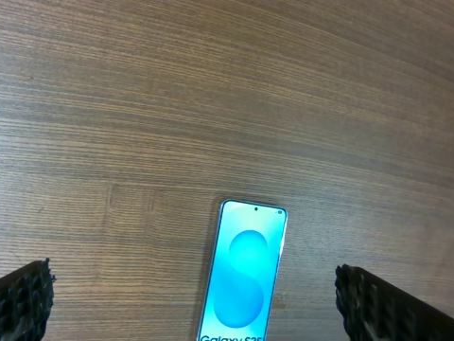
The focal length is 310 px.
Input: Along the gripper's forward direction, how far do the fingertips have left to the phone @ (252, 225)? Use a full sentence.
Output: Only counting the approach direction, the phone is forward of the fingertip plane by 17.1 centimeters.
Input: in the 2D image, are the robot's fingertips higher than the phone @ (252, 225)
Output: No.
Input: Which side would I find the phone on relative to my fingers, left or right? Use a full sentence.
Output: To reach the phone, the hand has to go right.
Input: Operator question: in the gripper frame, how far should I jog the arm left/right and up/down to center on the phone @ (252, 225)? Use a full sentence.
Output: The alignment correction needed for the phone @ (252, 225) in the tool frame is 4.9 centimeters to the right and 10.4 centimeters down.
